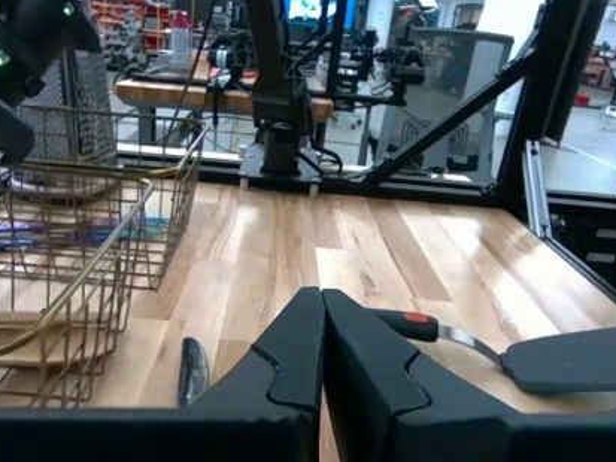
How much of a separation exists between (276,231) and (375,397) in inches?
22.36

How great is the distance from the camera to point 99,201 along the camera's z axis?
0.637 metres

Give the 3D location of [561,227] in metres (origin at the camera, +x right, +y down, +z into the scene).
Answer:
(0.443, -0.006, 0.870)

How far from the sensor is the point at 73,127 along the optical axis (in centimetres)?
59.3

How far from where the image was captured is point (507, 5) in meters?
3.192

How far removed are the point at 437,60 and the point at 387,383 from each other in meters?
2.444

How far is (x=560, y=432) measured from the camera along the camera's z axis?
1.39 inches

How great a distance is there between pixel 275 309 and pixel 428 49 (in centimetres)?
210.6

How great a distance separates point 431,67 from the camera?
7.512 ft

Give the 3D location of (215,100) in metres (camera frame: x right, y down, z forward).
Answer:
(-0.434, -0.608, 2.238)

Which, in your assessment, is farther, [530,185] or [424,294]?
[530,185]

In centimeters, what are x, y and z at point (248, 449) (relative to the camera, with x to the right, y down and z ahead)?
(-0.4, 1.6, 3.4)

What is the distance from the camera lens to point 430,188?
0.840 meters

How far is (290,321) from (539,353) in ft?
1.242

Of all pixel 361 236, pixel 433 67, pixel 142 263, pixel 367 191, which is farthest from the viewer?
pixel 433 67

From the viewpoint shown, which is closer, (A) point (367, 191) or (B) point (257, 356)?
(B) point (257, 356)

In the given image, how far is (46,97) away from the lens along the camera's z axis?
1.895ft

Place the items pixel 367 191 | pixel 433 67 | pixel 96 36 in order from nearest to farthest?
pixel 96 36, pixel 367 191, pixel 433 67

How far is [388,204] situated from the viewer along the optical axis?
0.783 meters

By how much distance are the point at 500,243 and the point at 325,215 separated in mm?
244

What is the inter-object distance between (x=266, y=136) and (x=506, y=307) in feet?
1.432

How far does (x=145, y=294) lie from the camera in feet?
1.479

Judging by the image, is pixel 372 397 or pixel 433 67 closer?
pixel 372 397
